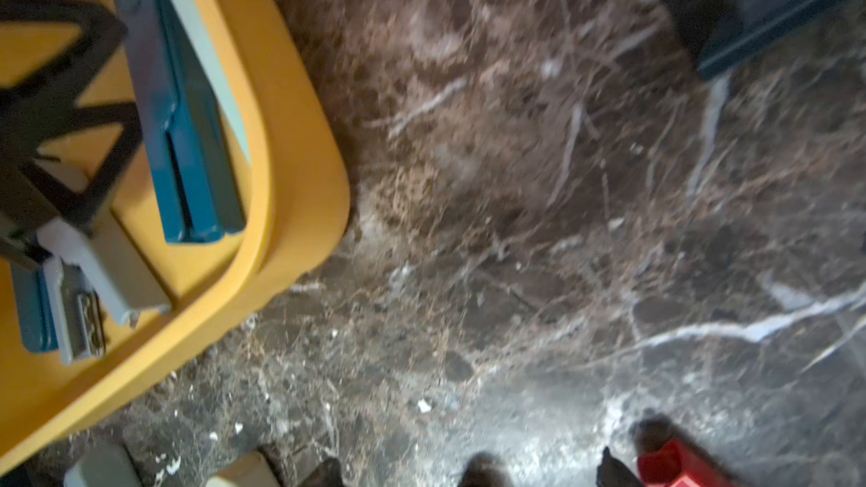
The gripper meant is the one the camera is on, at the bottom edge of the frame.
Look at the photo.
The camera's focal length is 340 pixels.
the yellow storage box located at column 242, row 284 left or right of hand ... left
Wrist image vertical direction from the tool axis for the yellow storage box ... up
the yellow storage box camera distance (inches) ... 4.9
